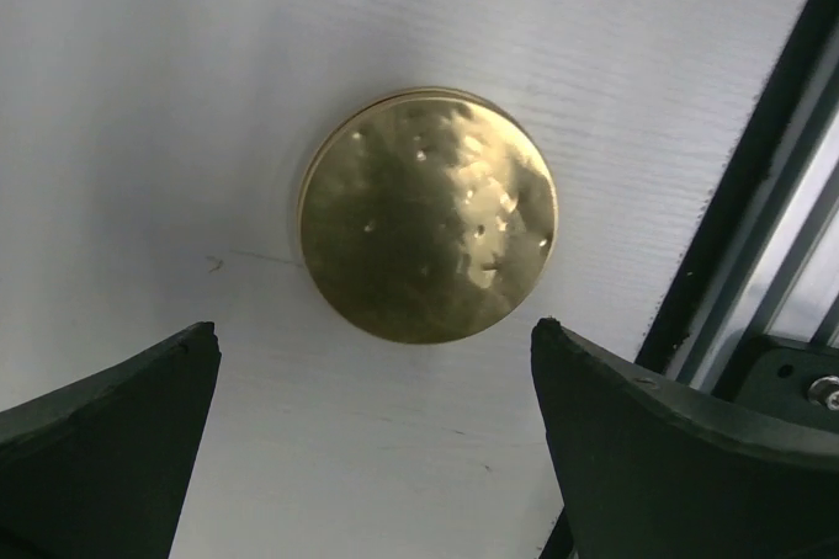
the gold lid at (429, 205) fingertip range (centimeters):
4.4
